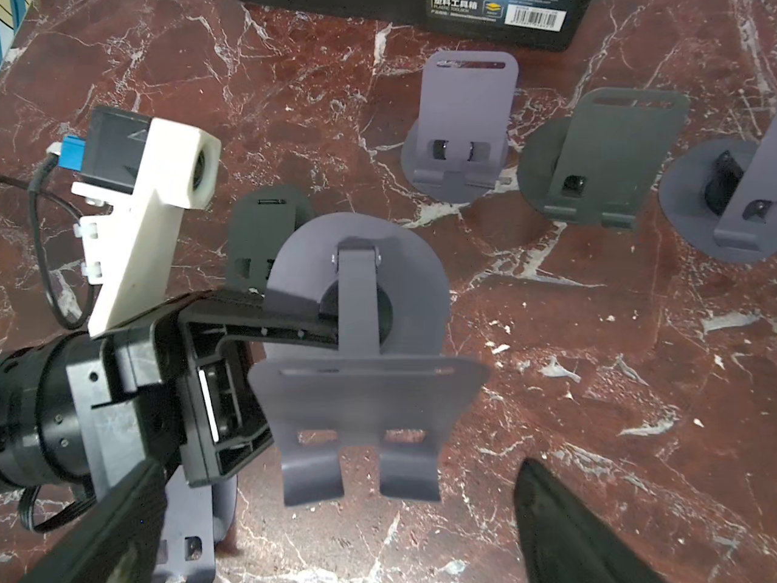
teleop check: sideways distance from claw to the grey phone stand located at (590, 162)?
right by 16.3 centimetres

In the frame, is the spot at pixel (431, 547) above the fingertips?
no

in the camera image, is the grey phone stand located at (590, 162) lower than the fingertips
no

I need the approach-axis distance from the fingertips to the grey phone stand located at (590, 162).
19.9 centimetres

